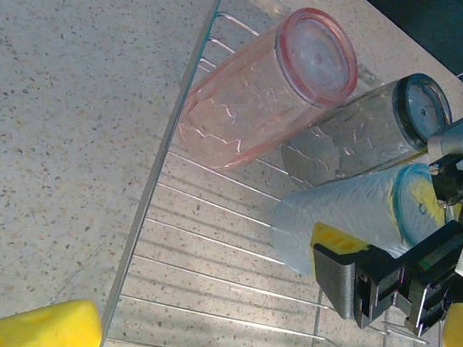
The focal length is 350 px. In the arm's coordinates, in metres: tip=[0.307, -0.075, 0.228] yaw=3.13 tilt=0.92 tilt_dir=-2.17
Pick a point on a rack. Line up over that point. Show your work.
Rack: at (207, 313)
Spot straight below the gripper: (104, 294)
Error right in the picture ≈ 0.087 m
Error up in the picture ≈ -0.018 m
Picture right, in the arm's axes = (cos(yaw), sin(yaw)) = (cos(3.13), sin(3.13)) = (-1.000, 0.012)
Picture up, in the arm's axes = (-sin(yaw), cos(yaw)) = (-0.012, -1.000)
Move = error right × picture right + error up × picture up = 0.087 × (-1.000, 0.012) + (-0.018) × (-0.012, -1.000) = (-0.087, 0.019) m
New position = tip + move = (0.307, -0.075) + (-0.087, 0.019) = (0.220, -0.056) m
Distance to move = √((-0.087)² + 0.019²) = 0.089 m
Lined up before moving (within 0.02 m)? 0.089 ≥ 0.02, so no
